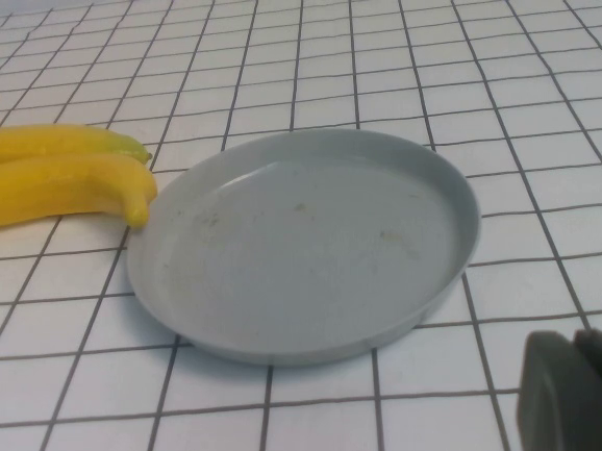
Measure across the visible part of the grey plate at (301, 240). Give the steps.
True size ≈ 18.7 cm
Edges: (128, 273), (480, 222)
Size in pixels = √((480 − 128)² + (273 − 222)²) = 356 px
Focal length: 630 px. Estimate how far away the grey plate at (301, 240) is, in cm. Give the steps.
Distance = focal length × true size ÷ size in pixels = 630 × 18.7 ÷ 356 = 33.1 cm
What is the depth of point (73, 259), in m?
0.38
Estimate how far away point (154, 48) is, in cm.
61.6
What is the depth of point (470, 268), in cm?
33.0
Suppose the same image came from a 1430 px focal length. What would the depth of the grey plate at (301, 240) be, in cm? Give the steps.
Distance = focal length × true size ÷ size in pixels = 1430 × 18.7 ÷ 356 = 75.1 cm
